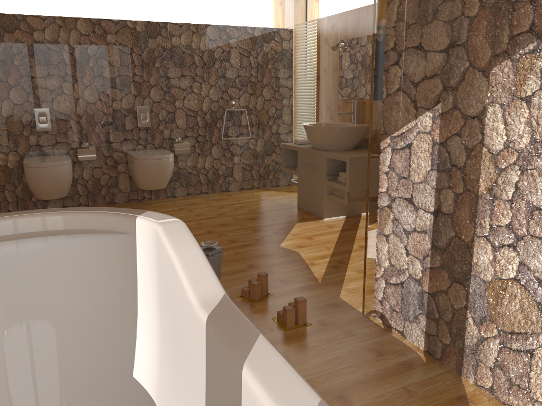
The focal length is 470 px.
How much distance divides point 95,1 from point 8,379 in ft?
12.1

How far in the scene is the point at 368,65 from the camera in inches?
156

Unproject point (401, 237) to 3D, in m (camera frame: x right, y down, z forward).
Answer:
(0.54, 0.14, 1.94)

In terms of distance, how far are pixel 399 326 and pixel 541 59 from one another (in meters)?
1.19

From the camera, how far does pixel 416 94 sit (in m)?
1.78

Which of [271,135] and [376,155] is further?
[271,135]

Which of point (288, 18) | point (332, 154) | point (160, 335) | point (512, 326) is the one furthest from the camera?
point (288, 18)

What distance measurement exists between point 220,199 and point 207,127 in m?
0.75

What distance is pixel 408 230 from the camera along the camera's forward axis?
1.90 meters

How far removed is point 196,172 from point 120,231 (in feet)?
11.4

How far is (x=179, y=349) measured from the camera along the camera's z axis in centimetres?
117

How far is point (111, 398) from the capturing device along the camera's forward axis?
4.71 feet

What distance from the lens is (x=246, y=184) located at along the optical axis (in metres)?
5.16

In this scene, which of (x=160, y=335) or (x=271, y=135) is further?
(x=271, y=135)

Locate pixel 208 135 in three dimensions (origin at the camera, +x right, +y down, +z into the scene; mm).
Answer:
(-644, -698, 4857)

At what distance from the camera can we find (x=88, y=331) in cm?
148

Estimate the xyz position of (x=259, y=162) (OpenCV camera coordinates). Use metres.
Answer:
(-0.13, -0.45, 5.17)

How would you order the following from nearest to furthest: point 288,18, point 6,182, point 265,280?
point 265,280
point 6,182
point 288,18

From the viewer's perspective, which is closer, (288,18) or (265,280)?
(265,280)

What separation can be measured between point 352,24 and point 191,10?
156 cm

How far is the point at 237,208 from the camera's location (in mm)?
4372

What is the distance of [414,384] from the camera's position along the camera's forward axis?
1.72m

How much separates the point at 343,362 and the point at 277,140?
3.60 m
